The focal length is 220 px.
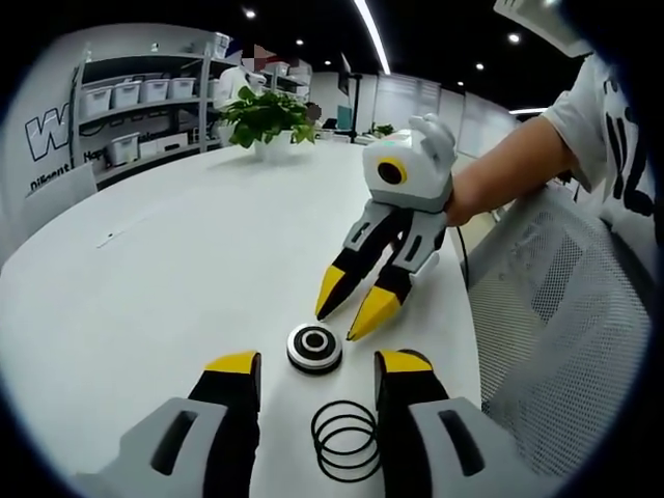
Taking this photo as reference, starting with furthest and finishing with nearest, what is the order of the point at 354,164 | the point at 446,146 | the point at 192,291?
the point at 354,164
the point at 192,291
the point at 446,146

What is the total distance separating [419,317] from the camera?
20.8cm

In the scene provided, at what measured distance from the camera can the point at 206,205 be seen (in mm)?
391

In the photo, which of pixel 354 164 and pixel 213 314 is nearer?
pixel 213 314

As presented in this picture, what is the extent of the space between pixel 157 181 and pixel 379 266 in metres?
0.77

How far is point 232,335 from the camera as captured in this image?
0.556ft

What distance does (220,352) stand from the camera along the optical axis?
0.15m

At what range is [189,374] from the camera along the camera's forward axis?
0.13 m

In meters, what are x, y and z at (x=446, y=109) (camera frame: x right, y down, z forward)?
(2.908, -3.506, 3.962)

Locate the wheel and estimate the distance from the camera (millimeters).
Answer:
[314, 349], 149 millimeters

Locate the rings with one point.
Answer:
[347, 441]

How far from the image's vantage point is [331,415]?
0.12m

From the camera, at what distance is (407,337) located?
0.19 meters

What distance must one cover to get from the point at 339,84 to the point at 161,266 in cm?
205.3

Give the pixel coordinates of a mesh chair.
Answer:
(565, 301)

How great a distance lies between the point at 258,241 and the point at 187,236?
12.3 cm

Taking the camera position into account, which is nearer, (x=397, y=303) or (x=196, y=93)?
(x=397, y=303)

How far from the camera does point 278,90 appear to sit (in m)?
3.01

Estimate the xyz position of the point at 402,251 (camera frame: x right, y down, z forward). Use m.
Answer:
(0.062, -0.001, 0.176)

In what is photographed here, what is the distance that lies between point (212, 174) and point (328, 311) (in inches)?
24.56
